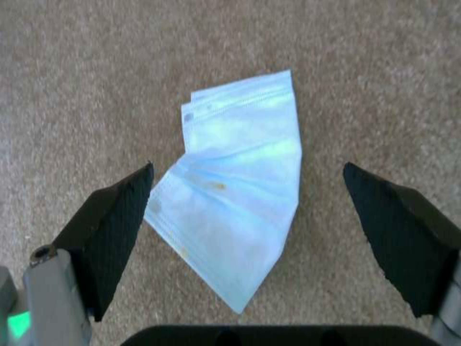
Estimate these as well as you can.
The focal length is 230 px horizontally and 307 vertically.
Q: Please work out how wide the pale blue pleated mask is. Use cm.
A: 8.9
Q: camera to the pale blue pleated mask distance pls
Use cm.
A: 15.9
